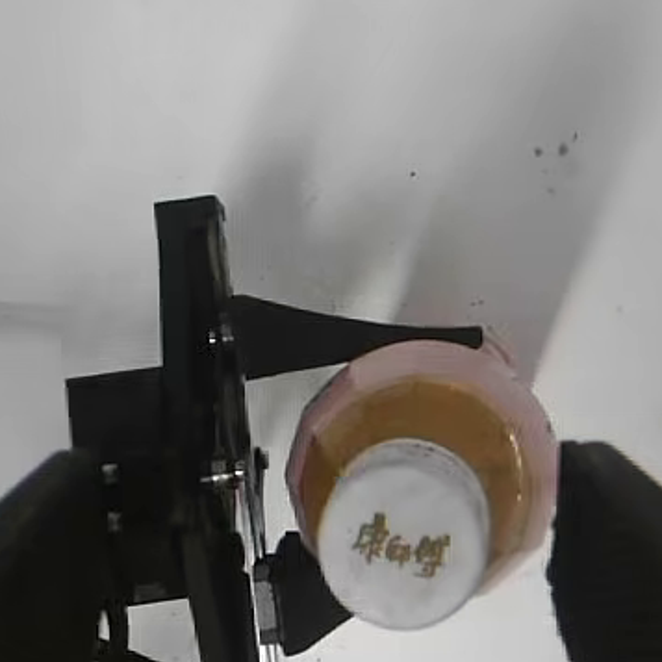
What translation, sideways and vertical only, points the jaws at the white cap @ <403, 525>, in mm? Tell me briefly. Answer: Slide 12 millimetres right and 21 millimetres down.
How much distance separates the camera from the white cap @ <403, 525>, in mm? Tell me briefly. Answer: Somewhere near 153 millimetres.
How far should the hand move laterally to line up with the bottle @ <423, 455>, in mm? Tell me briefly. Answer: Probably 17 millimetres right.
